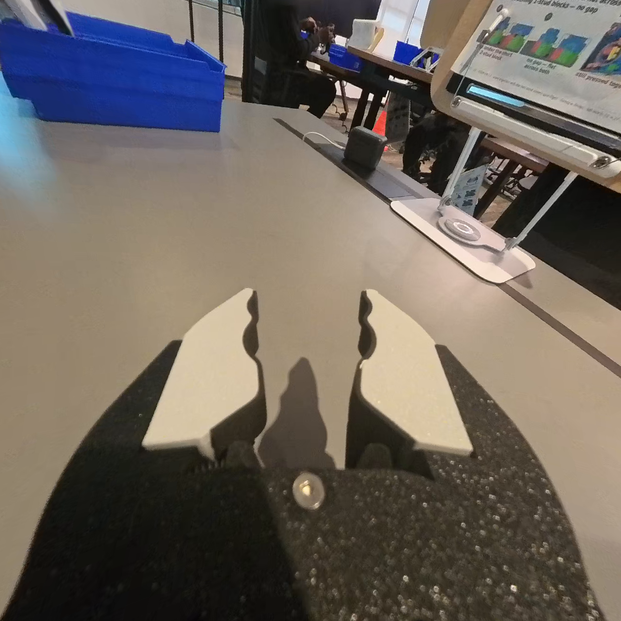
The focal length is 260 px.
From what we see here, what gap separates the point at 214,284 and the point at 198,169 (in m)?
0.251

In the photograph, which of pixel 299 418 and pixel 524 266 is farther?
pixel 524 266

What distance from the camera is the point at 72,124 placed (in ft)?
1.304

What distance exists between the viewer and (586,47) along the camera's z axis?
27.1 cm

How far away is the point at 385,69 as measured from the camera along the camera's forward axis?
1.837 m

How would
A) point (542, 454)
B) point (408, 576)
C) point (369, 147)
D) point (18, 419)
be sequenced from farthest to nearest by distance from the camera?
point (369, 147), point (542, 454), point (18, 419), point (408, 576)

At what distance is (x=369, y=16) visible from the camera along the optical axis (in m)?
3.590

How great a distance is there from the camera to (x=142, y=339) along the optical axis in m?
0.196

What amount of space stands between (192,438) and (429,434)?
0.057 metres

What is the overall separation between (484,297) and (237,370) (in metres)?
0.363

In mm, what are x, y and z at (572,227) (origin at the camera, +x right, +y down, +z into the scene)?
(897, -284, 893)

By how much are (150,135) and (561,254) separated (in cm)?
128.8

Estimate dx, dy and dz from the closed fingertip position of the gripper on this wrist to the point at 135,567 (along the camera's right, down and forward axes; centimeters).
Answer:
(-2.7, 4.9, -10.4)

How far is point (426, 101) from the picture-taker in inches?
62.36

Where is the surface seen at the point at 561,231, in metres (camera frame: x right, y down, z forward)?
(0.888, -0.281, 0.922)

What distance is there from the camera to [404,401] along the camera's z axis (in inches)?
2.80

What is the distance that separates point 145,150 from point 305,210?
0.865 feet

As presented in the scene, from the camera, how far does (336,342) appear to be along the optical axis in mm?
236

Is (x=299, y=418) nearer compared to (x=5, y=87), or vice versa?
(x=299, y=418)

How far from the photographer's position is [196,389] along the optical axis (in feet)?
0.240

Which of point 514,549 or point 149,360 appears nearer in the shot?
point 514,549

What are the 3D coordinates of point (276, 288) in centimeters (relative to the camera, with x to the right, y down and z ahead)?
(-3.5, -2.2, 26.4)

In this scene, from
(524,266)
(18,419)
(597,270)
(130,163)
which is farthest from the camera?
(597,270)

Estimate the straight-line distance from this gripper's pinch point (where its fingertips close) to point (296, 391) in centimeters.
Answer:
8.9

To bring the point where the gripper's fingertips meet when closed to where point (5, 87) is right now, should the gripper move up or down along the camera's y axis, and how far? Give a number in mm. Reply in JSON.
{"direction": "up", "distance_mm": 357}

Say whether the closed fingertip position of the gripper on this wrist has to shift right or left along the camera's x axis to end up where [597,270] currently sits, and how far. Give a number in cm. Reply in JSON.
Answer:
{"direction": "right", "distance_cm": 97.9}

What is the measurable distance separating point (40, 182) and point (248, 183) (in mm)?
239
